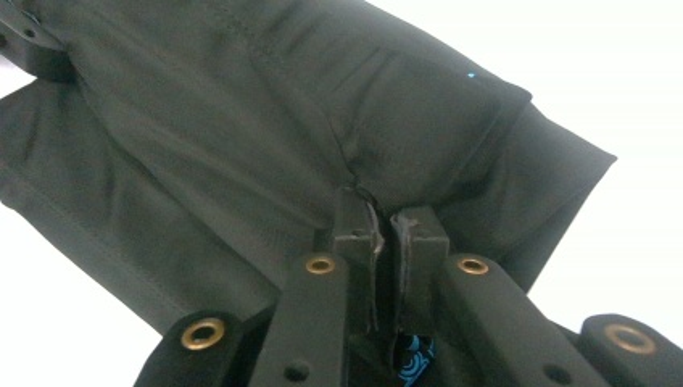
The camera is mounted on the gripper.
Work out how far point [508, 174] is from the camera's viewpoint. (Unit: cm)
Around 10.1 centimeters.
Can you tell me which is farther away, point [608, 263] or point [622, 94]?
Point [622, 94].
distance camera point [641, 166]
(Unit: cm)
Around 11.7 centimeters.
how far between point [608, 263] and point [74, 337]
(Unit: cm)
Around 17.7 centimeters.
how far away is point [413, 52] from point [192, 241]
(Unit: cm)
Around 10.6 centimeters.
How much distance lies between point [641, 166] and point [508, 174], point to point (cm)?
Around 5.6 centimeters.
